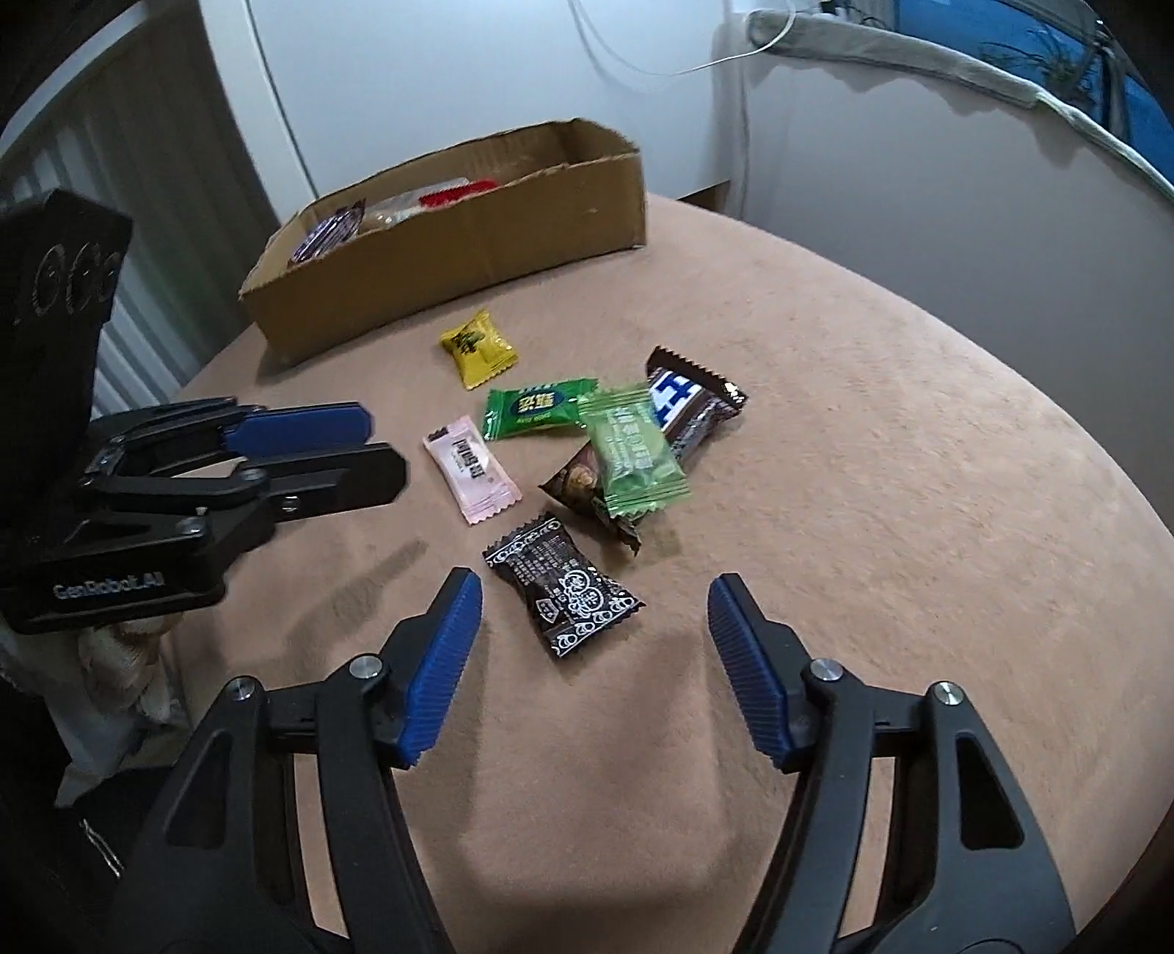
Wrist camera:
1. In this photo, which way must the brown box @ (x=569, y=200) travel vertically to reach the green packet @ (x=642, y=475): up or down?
down
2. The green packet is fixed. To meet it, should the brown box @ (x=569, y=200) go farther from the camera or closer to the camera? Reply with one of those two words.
closer
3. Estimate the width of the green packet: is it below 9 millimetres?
no
